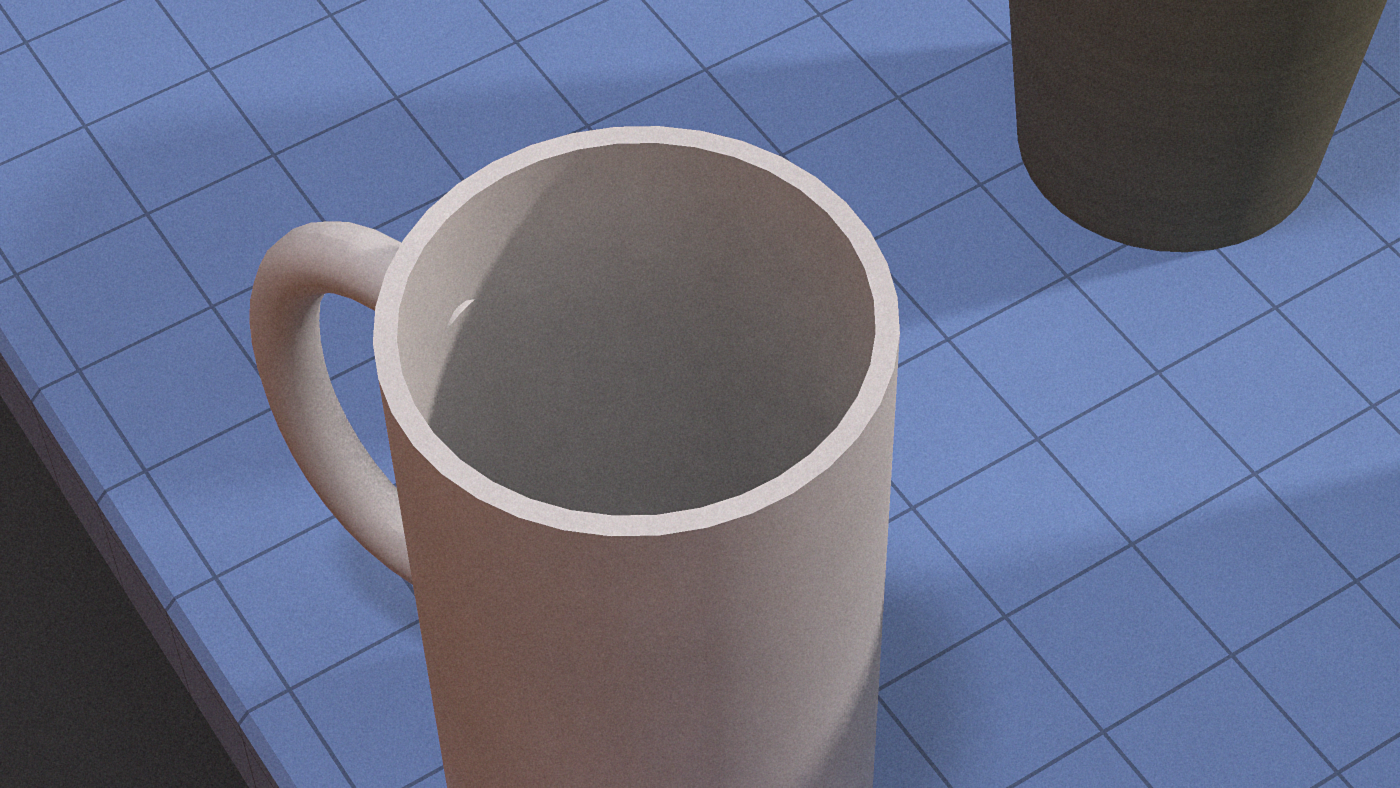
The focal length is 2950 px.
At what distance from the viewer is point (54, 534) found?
145.2cm

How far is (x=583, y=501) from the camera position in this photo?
448 millimetres

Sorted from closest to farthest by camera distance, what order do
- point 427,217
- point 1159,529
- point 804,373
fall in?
point 427,217 → point 804,373 → point 1159,529

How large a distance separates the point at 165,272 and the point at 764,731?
17.9cm

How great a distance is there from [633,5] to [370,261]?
17.8cm

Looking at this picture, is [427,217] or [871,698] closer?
[427,217]

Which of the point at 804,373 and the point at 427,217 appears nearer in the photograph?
the point at 427,217

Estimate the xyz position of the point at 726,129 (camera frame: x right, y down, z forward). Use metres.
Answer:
(0.005, -0.049, 0.541)

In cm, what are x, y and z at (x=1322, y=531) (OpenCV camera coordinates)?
(10.2, 2.3, 48.5)

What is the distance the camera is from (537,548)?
0.355 m

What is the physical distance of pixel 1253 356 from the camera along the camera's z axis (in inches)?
19.97

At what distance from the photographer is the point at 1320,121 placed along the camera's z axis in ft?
1.646

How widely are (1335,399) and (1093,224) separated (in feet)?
0.176

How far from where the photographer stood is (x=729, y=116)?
54.3 centimetres

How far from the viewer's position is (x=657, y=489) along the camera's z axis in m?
0.449

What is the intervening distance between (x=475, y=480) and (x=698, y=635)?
3.6cm

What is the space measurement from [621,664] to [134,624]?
1083mm

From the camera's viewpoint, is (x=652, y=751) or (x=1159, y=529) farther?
(x=1159, y=529)

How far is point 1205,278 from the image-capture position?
0.518 meters

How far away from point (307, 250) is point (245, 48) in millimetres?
165

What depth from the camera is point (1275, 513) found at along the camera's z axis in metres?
0.487

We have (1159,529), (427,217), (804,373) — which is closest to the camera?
(427,217)

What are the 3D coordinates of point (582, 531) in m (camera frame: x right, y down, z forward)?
(-0.014, 0.016, 0.349)
